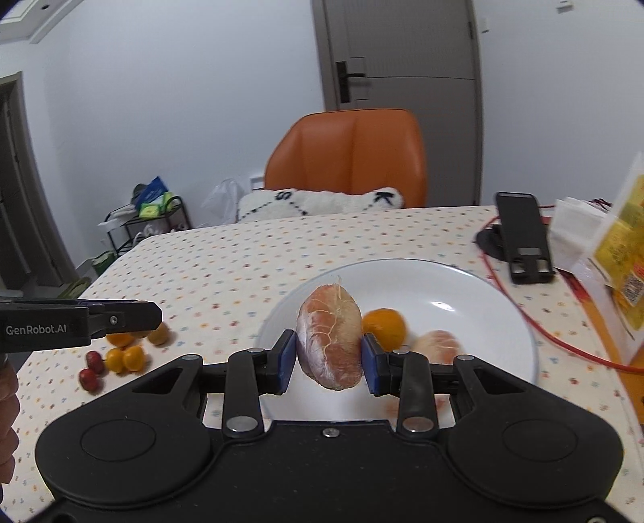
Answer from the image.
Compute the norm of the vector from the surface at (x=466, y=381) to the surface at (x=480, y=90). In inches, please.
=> 69.6 in
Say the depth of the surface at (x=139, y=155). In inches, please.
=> 63.9 in
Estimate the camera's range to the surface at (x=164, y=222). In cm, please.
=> 167.9 cm
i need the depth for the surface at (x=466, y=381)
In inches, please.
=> 2.9 in
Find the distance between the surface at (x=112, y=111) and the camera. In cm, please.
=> 144.4 cm
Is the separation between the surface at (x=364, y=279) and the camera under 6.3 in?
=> No
